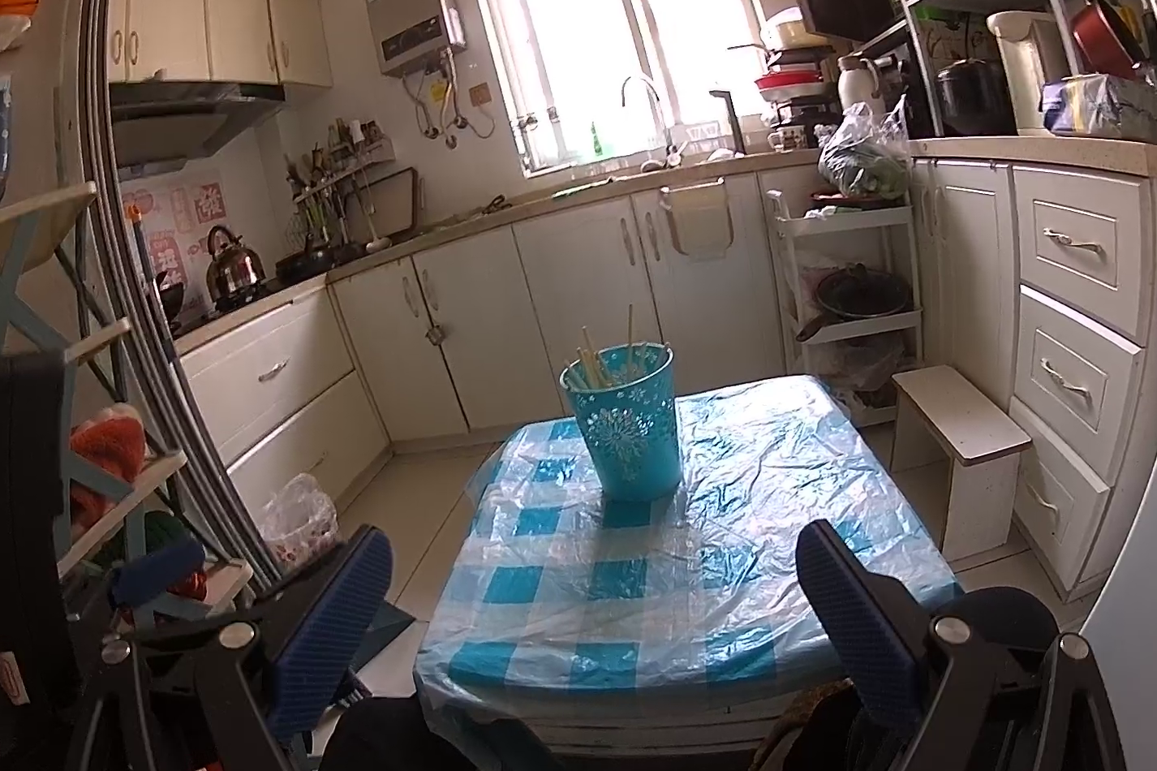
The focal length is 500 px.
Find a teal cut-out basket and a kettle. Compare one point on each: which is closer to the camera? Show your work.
Teal cut-out basket: at (628, 423), depth ~ 54.8 cm
Kettle: at (236, 269), depth ~ 142.8 cm
Depths: 54.8 < 142.8
Answer: teal cut-out basket
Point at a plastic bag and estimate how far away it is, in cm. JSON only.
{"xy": [867, 159], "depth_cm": 97.3}
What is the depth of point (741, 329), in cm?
149.8
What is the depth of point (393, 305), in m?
1.635
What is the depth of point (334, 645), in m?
0.084
